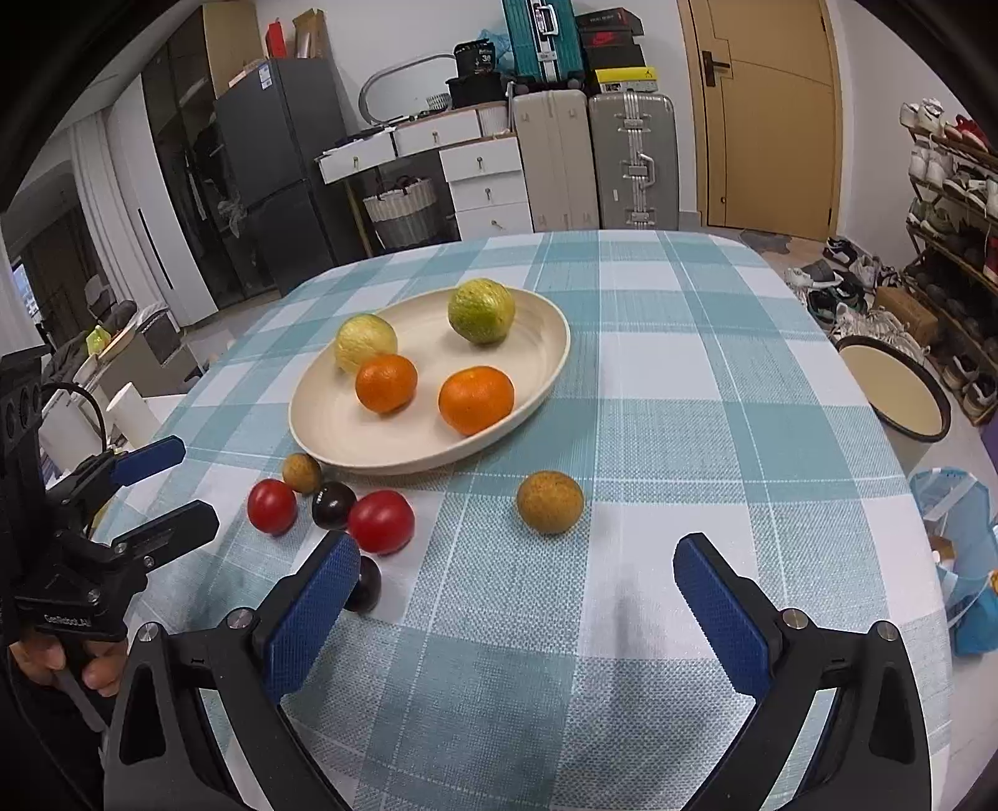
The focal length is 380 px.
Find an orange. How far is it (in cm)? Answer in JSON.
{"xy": [476, 398], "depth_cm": 19.7}
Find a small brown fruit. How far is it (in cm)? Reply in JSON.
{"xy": [549, 496], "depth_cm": 15.4}
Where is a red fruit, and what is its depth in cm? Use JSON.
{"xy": [382, 519], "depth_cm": 15.9}
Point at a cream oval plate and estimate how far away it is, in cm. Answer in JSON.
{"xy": [334, 429], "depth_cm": 24.1}
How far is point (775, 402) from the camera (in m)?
0.201
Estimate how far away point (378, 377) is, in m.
0.222
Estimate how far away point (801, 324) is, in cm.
25.6
